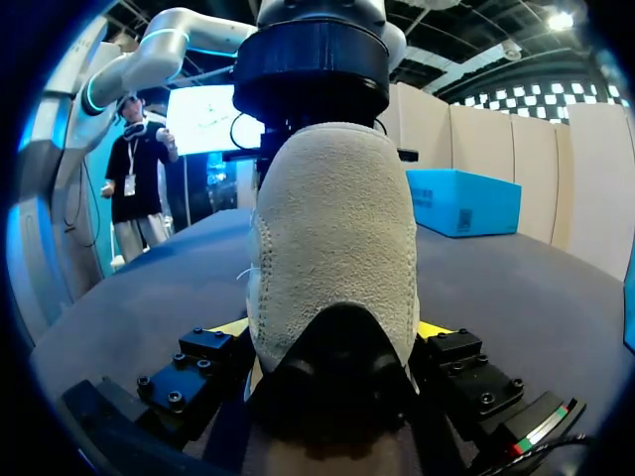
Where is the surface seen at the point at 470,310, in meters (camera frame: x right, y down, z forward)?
(0.129, 0.062, 0.155)

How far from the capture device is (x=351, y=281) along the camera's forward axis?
66mm

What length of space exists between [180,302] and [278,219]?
0.180 m

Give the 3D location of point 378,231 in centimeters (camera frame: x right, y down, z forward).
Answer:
(1.6, -0.4, 7.0)

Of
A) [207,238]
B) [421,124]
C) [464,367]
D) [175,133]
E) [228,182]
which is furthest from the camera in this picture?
[228,182]

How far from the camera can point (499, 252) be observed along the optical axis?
0.963 feet

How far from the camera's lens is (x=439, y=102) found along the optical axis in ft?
5.425

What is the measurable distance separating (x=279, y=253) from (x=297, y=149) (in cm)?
4.0

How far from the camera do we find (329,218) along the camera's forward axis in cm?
6.9

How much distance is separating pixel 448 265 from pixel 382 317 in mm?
241

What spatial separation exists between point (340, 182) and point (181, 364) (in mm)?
91

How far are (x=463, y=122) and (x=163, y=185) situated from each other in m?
3.432

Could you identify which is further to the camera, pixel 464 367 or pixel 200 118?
pixel 200 118

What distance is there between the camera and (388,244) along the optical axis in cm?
7.0

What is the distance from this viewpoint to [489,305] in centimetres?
15.7

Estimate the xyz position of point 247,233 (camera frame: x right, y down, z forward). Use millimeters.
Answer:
(-184, -23, 431)

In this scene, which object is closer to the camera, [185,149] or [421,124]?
[185,149]

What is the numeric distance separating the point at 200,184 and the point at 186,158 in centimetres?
42.0

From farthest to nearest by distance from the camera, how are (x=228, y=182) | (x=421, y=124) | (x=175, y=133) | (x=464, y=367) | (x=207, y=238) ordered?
(x=228, y=182)
(x=421, y=124)
(x=175, y=133)
(x=207, y=238)
(x=464, y=367)

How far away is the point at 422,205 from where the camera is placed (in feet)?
1.575

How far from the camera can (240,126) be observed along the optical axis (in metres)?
1.492

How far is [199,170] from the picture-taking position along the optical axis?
1.666 meters
